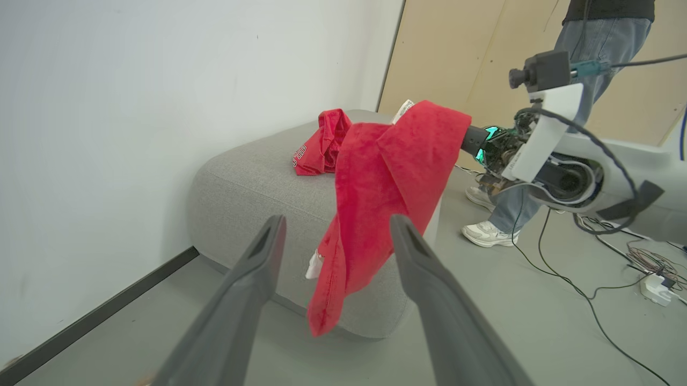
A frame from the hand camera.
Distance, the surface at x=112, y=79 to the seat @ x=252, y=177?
276 mm
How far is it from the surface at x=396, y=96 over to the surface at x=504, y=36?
648 mm
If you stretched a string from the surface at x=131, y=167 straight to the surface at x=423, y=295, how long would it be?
594 mm
